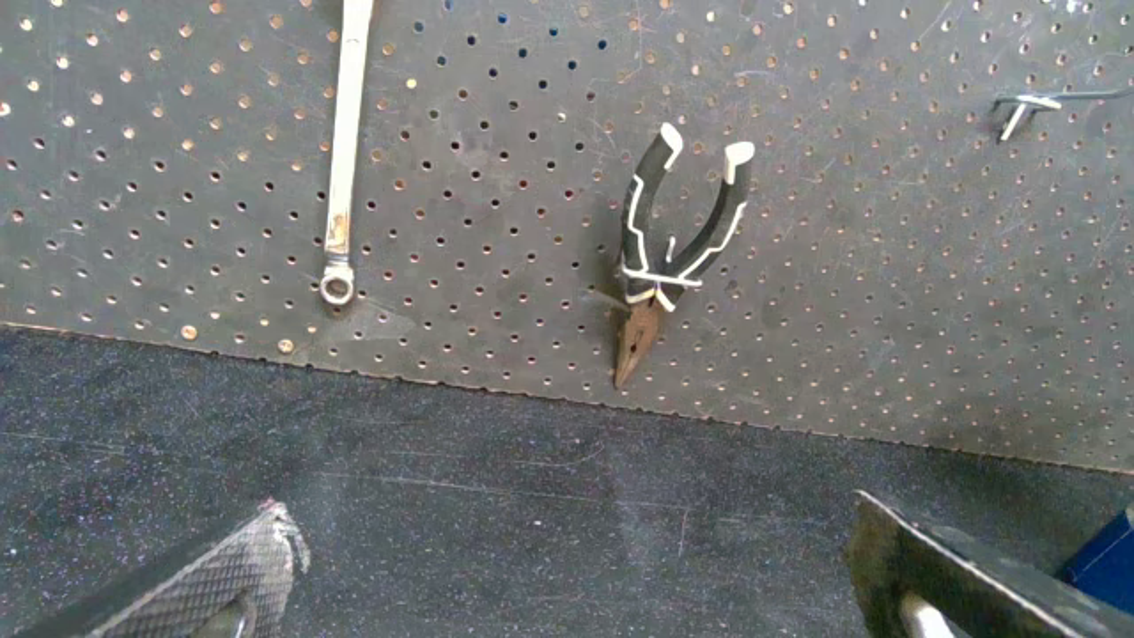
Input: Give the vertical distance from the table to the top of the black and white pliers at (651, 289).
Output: approx. 17.8 cm
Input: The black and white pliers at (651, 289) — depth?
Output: approx. 32.8 cm
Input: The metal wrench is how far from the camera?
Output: approx. 32.9 cm
